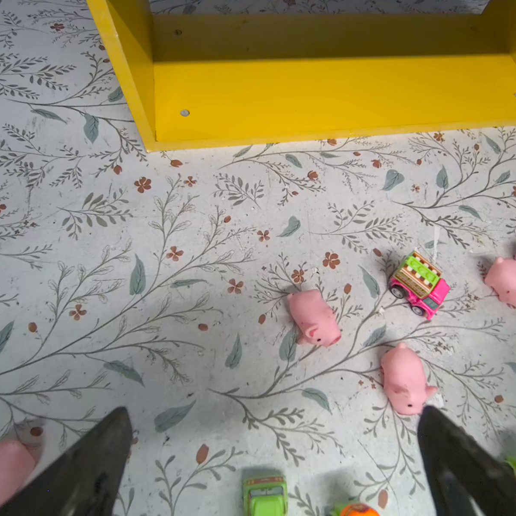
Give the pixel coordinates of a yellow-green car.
(264, 493)
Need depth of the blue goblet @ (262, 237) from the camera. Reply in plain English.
This photo doesn't show any blue goblet.
